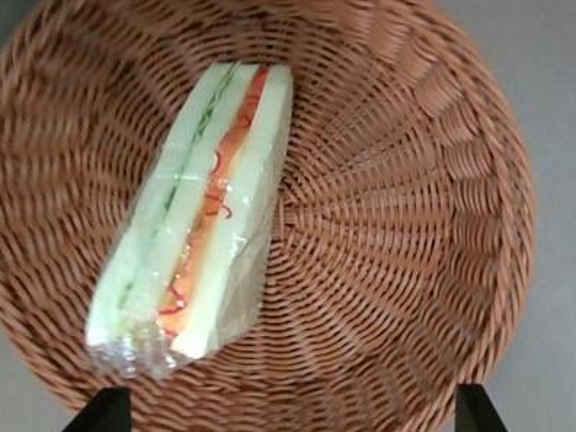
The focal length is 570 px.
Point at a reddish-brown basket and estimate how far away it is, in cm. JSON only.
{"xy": [400, 256], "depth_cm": 32.3}
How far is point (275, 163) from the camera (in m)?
0.283
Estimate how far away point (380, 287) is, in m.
0.326
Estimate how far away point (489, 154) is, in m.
0.274
